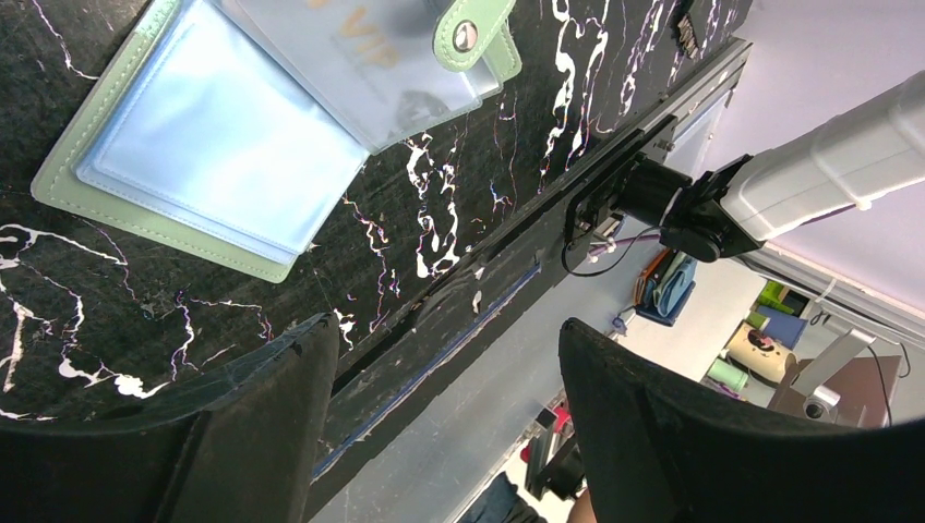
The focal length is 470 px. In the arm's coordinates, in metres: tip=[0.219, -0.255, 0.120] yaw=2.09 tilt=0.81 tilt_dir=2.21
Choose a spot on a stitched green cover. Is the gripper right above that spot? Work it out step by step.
Stitched green cover: at (59, 190)
Where the gripper would land: (282, 196)
Offset right in the picture ≈ -0.065 m
Offset up in the picture ≈ 0.036 m
Picture right, in the arm's axes = (cos(yaw), sin(yaw)) = (cos(2.09), sin(2.09)) = (-0.496, 0.868)
Picture up, in the arm's axes = (-sin(yaw), cos(yaw)) = (-0.868, -0.496)
Move = offset right × picture right + offset up × picture up = -0.065 × (-0.496, 0.868) + 0.036 × (-0.868, -0.496) = (0.001, -0.074) m
Target = tip + move = (0.219, -0.255) + (0.001, -0.074) = (0.220, -0.329) m
Length of the move = √(0.001² + (-0.074)²) = 0.074 m
Lined up (within 0.02 m)? 0.074 ≥ 0.02, so no
